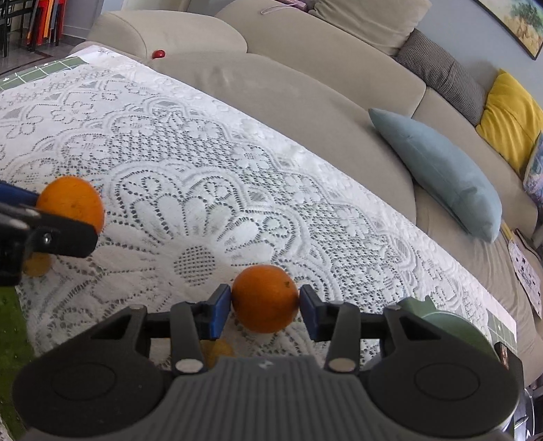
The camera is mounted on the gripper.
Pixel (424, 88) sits 34.8 inches from the camera.
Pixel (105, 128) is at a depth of 9.7 inches.
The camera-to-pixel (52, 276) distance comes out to 5.0 inches.
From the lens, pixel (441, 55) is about 31.9 inches away.
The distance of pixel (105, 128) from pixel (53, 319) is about 8.8 inches.
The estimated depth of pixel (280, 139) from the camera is 15.3 inches.
